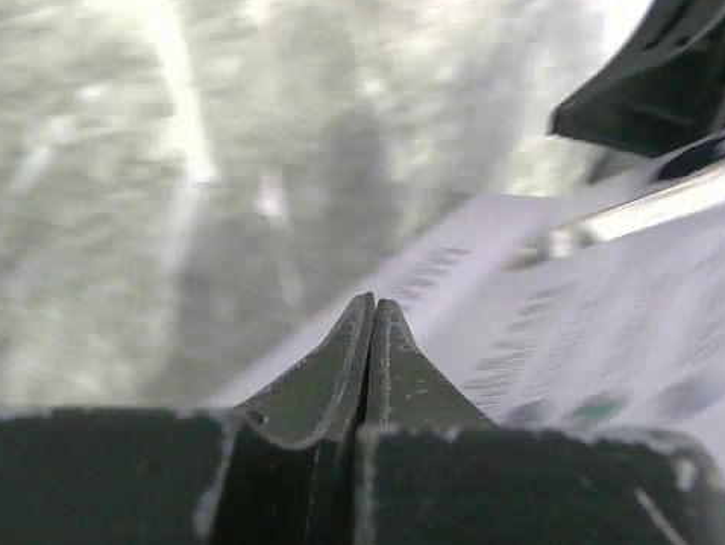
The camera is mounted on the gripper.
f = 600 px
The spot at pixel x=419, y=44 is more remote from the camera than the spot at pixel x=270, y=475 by 10.9 inches.
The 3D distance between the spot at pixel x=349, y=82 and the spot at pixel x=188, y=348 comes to 5.6 inches.
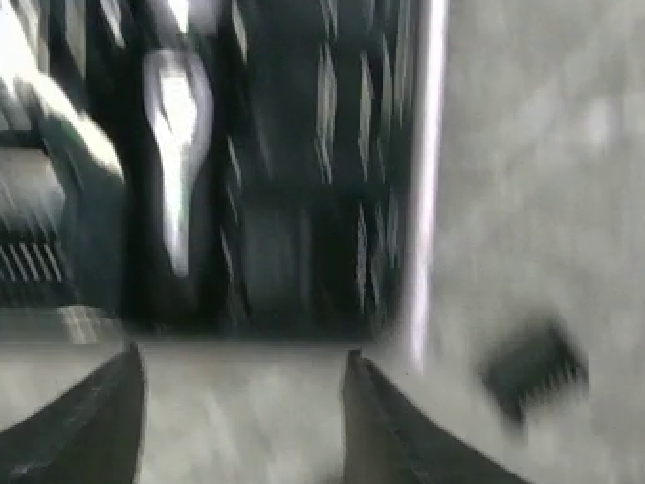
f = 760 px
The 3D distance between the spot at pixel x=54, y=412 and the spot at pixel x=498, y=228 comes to 11.6 inches.
